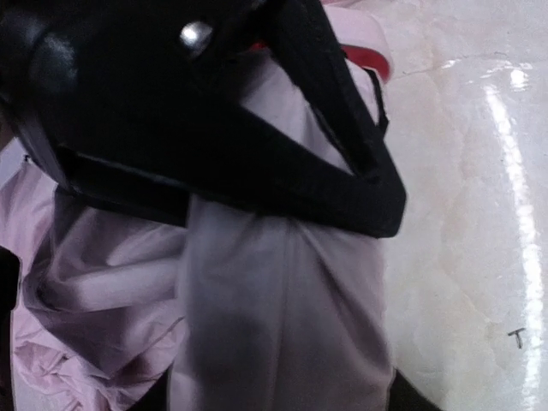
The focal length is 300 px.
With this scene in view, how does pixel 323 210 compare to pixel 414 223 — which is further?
pixel 414 223

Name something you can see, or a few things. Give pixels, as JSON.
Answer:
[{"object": "pink fabric", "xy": [282, 317]}]

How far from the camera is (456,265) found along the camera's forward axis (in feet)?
0.28

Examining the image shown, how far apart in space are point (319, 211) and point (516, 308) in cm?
7.8

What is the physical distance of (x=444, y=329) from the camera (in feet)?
0.28

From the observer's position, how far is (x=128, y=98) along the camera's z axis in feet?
0.12

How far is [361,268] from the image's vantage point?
6.8 cm

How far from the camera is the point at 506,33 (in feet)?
0.27

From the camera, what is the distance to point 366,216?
6.7cm

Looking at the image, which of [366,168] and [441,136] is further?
[441,136]

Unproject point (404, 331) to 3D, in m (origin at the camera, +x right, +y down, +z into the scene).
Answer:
(0.044, 0.043, 0.091)

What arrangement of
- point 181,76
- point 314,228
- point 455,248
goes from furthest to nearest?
point 455,248 → point 314,228 → point 181,76

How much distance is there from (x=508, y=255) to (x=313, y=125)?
76 millimetres

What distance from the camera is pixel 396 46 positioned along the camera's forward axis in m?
0.11

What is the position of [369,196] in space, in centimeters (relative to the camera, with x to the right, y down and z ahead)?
(2.2, -0.2, 6.8)

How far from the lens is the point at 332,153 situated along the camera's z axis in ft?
0.23

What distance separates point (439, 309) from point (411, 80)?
0.09 meters

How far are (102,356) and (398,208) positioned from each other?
0.14 m
